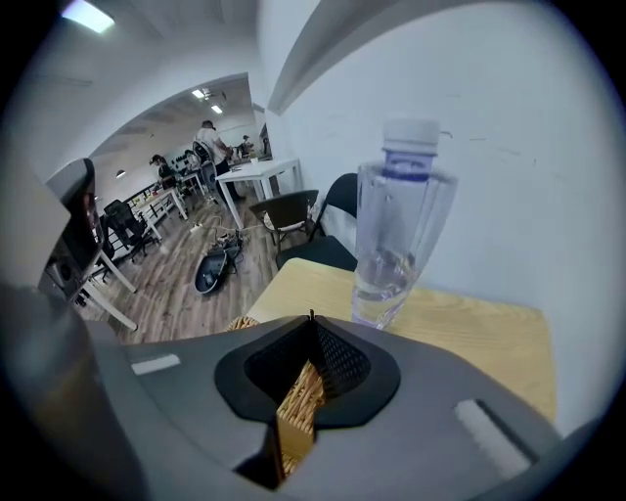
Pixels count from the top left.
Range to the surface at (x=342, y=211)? around 947 mm
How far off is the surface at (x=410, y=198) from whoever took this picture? around 64 mm
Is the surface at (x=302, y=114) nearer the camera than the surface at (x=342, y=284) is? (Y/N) N
